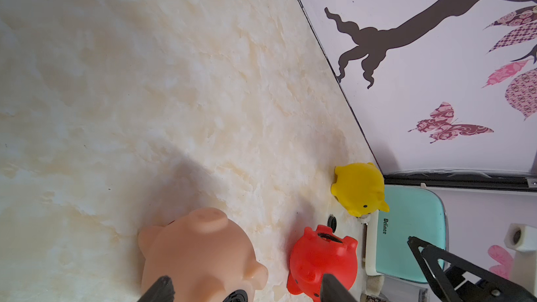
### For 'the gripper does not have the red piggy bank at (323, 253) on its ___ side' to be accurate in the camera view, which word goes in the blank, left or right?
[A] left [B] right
A

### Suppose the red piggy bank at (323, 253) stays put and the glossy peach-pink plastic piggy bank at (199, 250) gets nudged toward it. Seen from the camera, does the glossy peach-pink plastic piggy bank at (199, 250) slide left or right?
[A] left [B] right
B

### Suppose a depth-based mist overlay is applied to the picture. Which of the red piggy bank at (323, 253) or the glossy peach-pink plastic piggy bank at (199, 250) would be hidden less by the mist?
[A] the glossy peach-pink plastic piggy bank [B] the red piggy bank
A

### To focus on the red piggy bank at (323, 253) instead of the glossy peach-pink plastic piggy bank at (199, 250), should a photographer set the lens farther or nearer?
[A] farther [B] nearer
A

